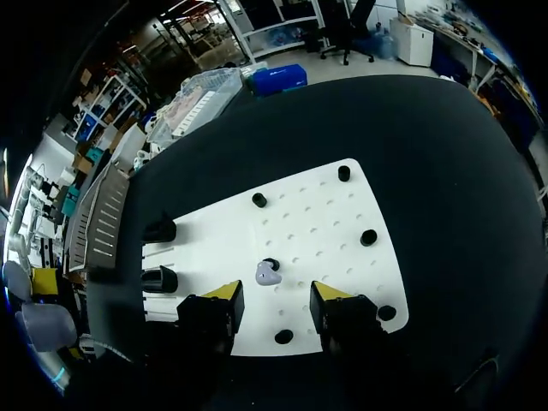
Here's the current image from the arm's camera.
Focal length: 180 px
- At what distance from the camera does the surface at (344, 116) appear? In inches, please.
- 7.5in
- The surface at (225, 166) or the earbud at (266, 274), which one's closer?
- the earbud at (266, 274)
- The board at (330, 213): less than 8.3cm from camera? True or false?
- false
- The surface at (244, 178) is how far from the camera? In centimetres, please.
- 20.0cm
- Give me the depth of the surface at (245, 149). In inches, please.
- 8.6in
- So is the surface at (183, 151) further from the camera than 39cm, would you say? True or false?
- false
